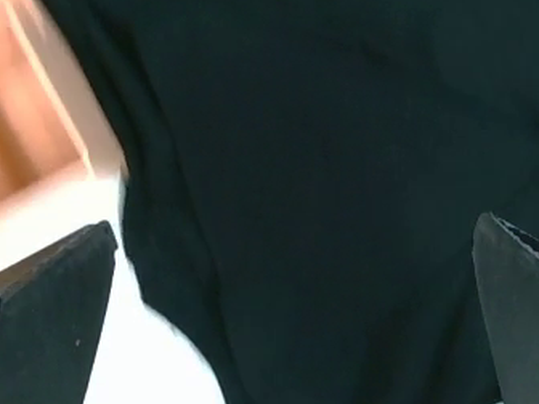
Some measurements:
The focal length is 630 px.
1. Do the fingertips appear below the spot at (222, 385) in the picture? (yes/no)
No.
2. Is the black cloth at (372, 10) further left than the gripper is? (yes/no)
No
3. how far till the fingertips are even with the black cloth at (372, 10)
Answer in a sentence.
Measured along the approach axis, the fingertips are short of the black cloth at (372, 10) by 21.4 centimeters.
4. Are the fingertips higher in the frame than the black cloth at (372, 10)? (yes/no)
No.
